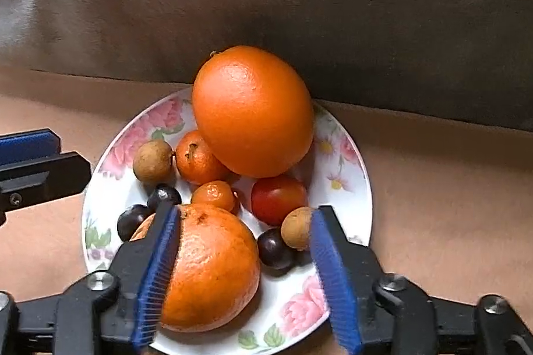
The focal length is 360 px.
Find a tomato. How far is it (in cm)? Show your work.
Location: (279, 198)
Edge pixels: (253, 214), (299, 180)
Apparent size = √((299 − 253)² + (214 − 180)²) = 57 px
Physical size ≈ 3.3 cm
Depth = focal length × physical size / apparent size = 360 × 3.3 / 57 = 20.8 cm
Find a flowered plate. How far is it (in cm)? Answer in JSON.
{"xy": [352, 174], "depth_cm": 19.8}
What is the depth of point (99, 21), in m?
0.22
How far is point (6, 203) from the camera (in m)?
0.12
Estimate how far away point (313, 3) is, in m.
0.17
